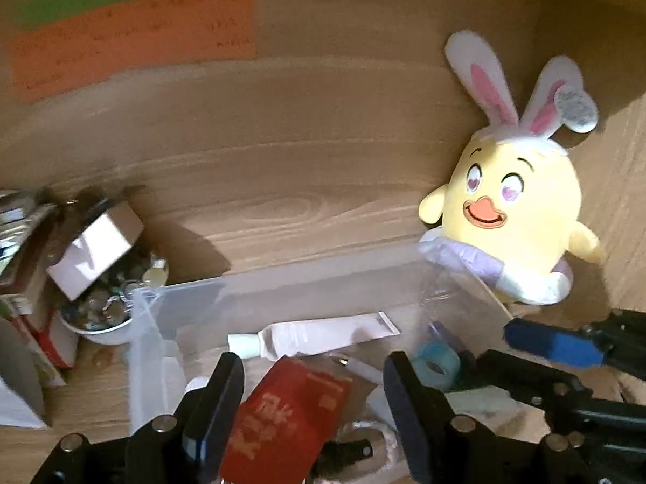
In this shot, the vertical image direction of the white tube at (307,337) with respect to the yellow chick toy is down.
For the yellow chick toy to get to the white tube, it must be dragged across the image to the left.
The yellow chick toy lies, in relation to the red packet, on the right side of it in the image.
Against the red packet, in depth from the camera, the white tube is farther.
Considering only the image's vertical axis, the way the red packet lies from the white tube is down.
